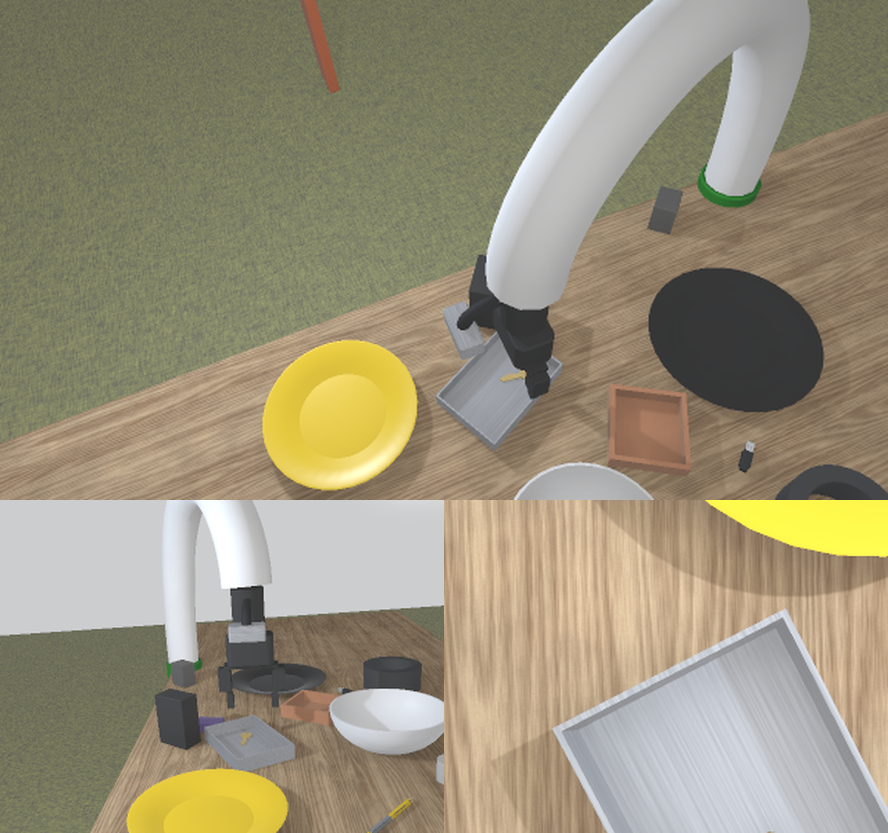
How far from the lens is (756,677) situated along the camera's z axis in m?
0.182

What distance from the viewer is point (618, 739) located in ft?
0.609

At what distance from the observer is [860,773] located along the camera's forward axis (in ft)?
0.512

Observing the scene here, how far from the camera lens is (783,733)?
0.584 feet

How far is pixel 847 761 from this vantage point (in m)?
0.168

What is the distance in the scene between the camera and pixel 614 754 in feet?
0.608

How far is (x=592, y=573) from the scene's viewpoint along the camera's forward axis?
198 mm

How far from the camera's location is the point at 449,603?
20.3 centimetres
